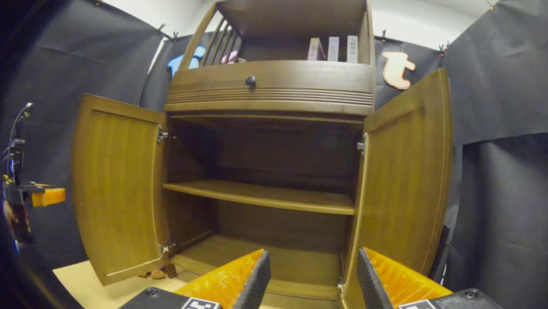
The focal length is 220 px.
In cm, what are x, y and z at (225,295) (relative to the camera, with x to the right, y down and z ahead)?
(-2.8, 7.6, 8.3)

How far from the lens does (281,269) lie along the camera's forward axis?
0.558 m

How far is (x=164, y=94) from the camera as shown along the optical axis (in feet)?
3.664

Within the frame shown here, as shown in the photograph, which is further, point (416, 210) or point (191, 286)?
point (416, 210)

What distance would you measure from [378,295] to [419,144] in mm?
181

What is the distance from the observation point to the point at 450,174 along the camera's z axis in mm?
142

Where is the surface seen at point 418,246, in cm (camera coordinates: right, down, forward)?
(13.7, 10.3, 15.8)

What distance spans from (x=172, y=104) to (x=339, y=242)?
0.752m

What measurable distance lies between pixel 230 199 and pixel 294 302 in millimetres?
383

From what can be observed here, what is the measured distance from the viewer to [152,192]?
1.701ft

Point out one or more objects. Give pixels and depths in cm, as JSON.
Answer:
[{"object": "shoe cabinet", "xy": [287, 96], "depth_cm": 45.8}]

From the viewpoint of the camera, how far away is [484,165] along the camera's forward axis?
0.548 m

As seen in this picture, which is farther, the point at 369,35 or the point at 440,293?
the point at 369,35

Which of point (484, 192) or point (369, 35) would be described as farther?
point (484, 192)

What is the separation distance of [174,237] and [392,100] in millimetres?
672

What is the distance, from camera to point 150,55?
2.650 ft

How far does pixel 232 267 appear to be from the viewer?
0.382ft

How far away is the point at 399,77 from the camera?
3.122ft
